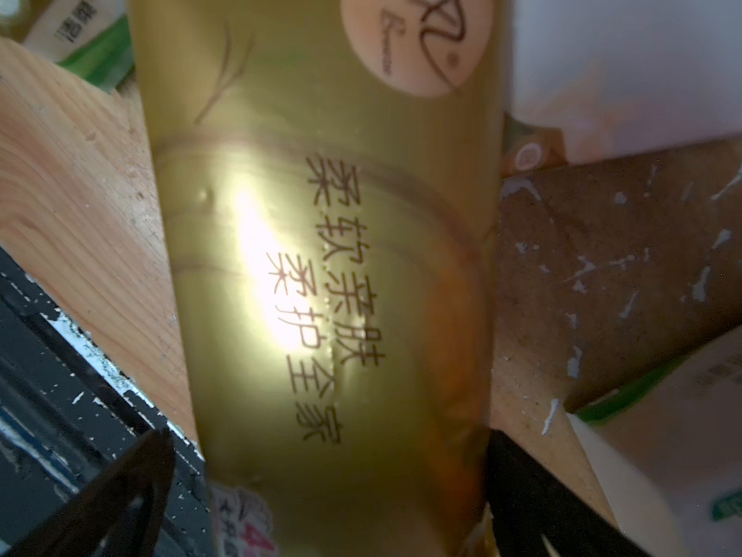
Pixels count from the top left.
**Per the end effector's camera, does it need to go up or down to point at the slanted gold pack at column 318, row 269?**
up

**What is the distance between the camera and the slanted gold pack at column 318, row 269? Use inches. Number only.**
2.6

